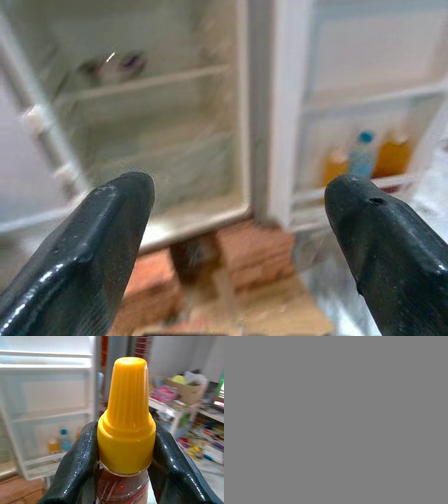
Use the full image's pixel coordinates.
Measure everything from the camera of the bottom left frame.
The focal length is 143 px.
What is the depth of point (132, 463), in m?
0.068
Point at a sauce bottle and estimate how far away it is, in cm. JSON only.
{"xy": [125, 420], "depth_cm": 6.0}
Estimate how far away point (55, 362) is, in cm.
51.6
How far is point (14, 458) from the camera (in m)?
0.699
